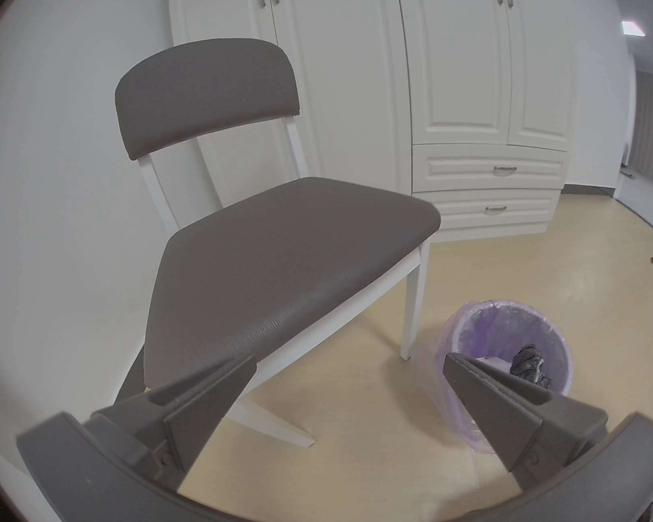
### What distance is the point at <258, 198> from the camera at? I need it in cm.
42.0

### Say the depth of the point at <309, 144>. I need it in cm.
67.4

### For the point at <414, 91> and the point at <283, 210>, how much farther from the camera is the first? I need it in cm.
17.9

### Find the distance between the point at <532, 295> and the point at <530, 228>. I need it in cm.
46.1

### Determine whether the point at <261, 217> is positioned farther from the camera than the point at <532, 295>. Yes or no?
no

